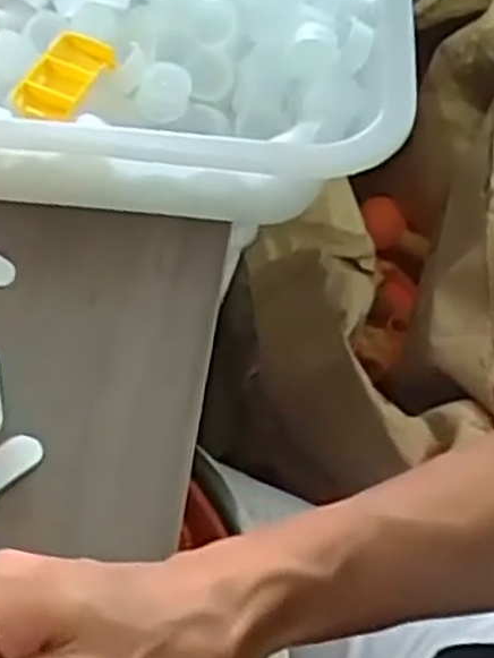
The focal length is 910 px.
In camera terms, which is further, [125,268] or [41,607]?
[125,268]

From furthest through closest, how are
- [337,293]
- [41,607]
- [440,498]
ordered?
1. [337,293]
2. [440,498]
3. [41,607]

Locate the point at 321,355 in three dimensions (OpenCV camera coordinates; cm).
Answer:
(5.3, 1.9, 68.2)

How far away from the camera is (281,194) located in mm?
460

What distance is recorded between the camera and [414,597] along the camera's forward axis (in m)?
0.344

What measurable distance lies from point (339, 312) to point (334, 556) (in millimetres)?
361

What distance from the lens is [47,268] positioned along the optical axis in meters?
0.481

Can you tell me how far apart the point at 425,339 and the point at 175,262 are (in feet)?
0.867

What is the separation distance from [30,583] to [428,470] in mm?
161

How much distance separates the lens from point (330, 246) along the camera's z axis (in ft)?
2.377

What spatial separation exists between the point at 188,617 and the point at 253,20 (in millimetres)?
343

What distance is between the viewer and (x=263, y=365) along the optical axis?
0.742 metres

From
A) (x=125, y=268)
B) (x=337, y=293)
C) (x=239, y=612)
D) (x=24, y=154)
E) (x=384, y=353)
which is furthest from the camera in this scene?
(x=384, y=353)

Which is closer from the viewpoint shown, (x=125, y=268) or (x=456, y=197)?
(x=125, y=268)

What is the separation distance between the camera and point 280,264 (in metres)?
0.737

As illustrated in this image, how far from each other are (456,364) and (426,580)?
0.335 meters

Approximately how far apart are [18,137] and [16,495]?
16.9 cm

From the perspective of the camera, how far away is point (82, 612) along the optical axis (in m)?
0.262

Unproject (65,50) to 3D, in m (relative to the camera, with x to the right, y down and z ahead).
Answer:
(-0.098, -0.151, 0.477)

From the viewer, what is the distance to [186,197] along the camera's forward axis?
47.4cm

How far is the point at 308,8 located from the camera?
1.598 ft

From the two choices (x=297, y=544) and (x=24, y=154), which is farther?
(x=24, y=154)

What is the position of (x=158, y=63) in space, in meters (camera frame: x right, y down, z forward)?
(-0.047, -0.142, 0.477)
